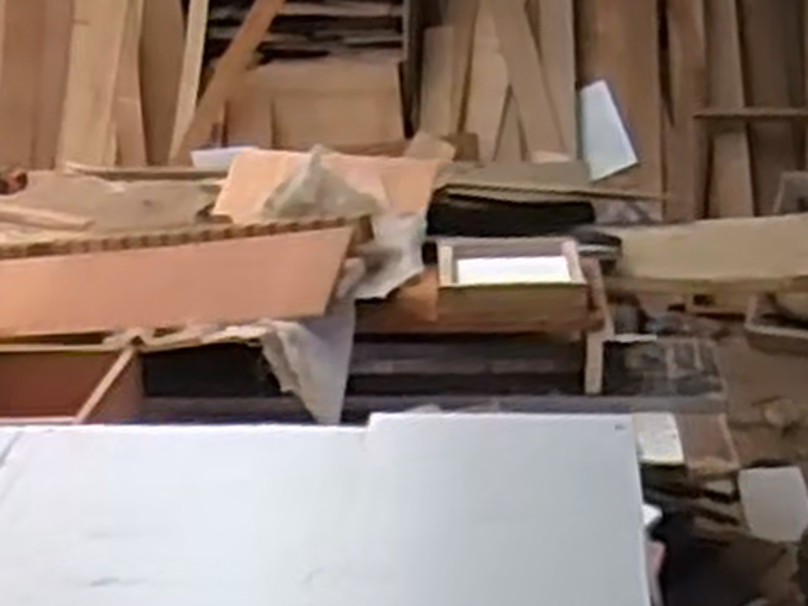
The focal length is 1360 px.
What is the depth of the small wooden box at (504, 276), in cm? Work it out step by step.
Opposite edges: (436, 271), (586, 272)
Real span ≈ 19.4 cm
Span in the image = √((586 - 436)² + (272 - 271)²) = 150 px
Distance from the camera = focal length · real span / span in the image = 1360 · 19.4 / 150 = 175.9 cm
